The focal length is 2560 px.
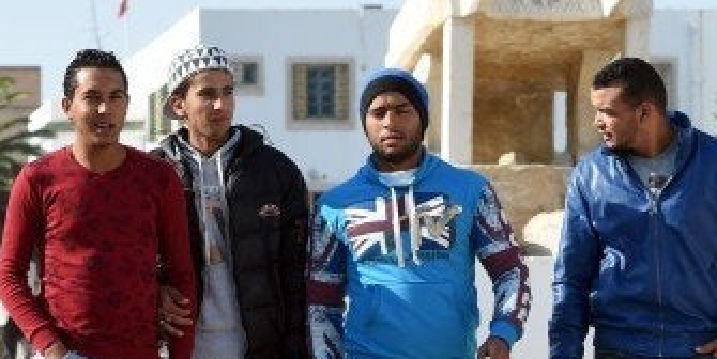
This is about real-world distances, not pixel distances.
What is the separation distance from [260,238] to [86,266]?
614 millimetres

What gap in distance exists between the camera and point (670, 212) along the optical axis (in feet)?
23.6

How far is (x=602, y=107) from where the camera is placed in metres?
7.27

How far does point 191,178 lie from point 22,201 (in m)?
0.64

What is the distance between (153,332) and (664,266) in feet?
4.74

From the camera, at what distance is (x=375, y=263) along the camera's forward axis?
281 inches

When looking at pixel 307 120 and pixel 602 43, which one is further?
pixel 307 120

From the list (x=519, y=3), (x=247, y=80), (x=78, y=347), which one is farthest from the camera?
(x=247, y=80)

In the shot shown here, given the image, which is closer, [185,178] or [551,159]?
[185,178]

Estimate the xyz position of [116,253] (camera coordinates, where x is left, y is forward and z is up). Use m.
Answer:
(0.67, 7.12, -0.20)

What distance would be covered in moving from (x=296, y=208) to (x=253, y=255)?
8.5 inches

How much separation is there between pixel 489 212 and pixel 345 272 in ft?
1.45

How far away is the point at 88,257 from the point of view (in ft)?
23.3

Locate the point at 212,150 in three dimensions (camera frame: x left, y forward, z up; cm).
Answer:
(43, 762, 9)

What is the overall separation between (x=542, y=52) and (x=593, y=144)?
3.04ft

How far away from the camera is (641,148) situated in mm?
7301

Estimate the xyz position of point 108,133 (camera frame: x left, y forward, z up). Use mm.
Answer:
(697, 7171, 128)

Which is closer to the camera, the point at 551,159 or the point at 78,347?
the point at 78,347

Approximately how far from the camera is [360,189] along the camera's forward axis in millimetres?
7239

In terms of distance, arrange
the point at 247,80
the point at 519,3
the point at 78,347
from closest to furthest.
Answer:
the point at 78,347 < the point at 519,3 < the point at 247,80

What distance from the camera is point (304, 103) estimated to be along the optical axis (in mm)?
62377

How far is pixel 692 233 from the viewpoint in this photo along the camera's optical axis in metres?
7.19

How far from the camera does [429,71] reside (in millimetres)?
22163
